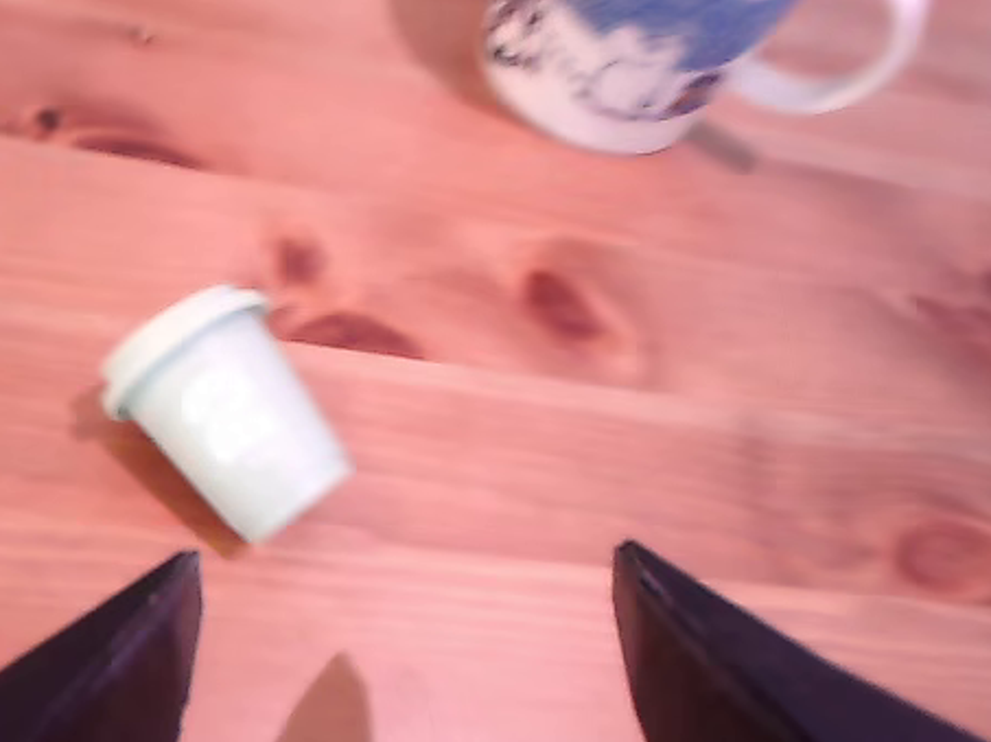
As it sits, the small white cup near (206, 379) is 3.4 centimeters tall.
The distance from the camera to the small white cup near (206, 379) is 18.0 centimeters.
